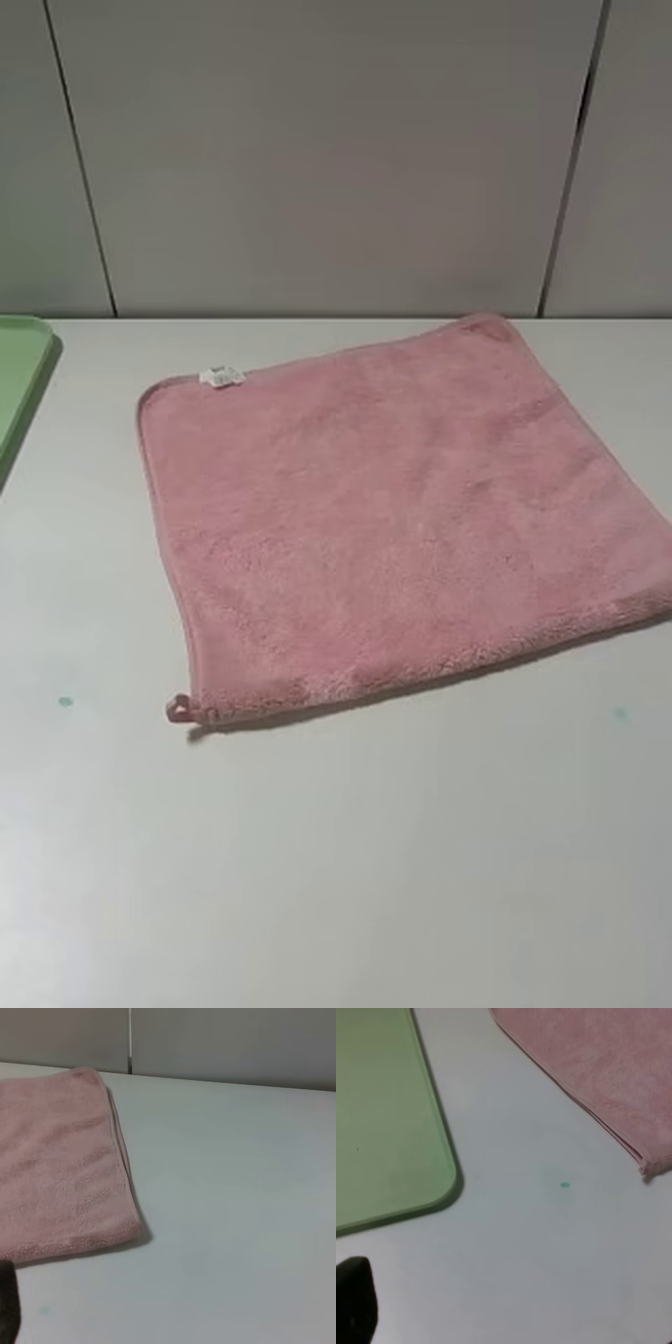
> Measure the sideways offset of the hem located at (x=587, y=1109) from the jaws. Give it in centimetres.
5.7 cm right
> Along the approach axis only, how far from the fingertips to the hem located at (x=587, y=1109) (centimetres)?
35.7 cm
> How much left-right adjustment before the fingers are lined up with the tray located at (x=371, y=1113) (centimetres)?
17.1 cm left
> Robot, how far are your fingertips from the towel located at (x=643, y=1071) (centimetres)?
42.0 cm
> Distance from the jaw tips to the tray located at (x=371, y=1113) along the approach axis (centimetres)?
33.5 cm
